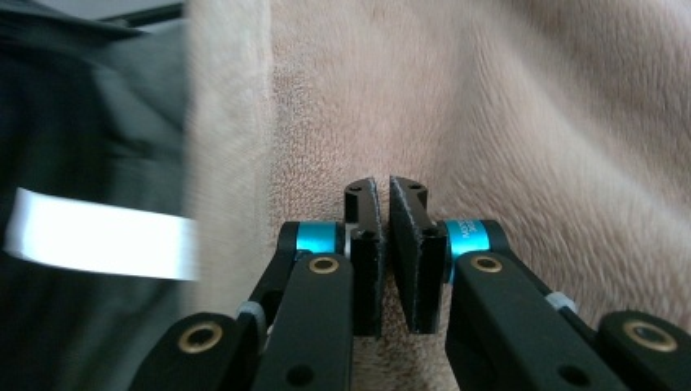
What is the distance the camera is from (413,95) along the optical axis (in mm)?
163

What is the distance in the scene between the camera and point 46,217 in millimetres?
196

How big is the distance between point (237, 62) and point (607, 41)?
0.161 metres

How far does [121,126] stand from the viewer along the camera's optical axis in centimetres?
25.7

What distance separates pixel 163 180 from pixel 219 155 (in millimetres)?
133

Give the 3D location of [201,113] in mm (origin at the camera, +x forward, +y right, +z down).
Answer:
(158, -64, -37)

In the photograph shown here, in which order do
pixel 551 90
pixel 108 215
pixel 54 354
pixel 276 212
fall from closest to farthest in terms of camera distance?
pixel 276 212 < pixel 551 90 < pixel 54 354 < pixel 108 215

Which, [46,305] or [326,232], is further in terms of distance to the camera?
[46,305]

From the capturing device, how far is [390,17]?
17.7 cm

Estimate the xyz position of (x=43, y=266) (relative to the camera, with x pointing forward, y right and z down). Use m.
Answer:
(0.187, -0.161, 0.038)

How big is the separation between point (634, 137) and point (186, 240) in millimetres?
237

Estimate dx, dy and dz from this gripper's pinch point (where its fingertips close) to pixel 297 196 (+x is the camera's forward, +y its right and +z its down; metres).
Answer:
(0.018, -0.026, -0.006)

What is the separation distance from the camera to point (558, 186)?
0.364ft

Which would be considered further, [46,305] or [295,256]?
[46,305]

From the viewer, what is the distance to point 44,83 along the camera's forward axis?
0.763 feet

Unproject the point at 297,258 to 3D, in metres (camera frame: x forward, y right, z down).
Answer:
(0.082, -0.011, 0.015)

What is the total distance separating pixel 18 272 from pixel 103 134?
107mm

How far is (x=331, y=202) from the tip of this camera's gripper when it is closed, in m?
0.024

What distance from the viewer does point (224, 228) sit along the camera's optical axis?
12.5 cm

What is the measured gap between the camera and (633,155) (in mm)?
127

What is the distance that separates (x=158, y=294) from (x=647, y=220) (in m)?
0.233

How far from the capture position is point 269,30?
172mm

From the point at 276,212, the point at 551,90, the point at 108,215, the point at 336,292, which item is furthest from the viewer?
the point at 108,215

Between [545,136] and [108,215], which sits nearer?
[545,136]

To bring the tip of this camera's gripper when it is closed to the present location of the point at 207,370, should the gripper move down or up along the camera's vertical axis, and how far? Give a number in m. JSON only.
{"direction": "down", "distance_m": 0.018}

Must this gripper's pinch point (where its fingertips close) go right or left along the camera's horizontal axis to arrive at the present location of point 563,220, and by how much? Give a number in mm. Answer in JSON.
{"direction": "right", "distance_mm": 57}

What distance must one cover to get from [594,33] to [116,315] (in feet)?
0.917
